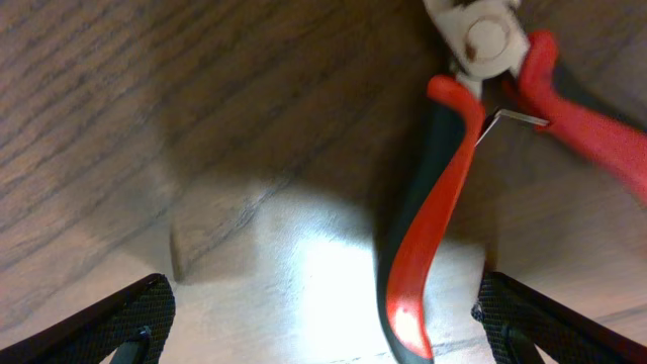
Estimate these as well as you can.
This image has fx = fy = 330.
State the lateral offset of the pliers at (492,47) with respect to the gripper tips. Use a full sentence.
The arm's lateral step to align the jaws with the pliers at (492,47) is 0.035 m to the right.
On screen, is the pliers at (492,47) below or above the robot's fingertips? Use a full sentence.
In the 2D image, the pliers at (492,47) is above the robot's fingertips.
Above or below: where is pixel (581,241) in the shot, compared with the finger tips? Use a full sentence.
Pixel (581,241) appears above the finger tips in the shot.
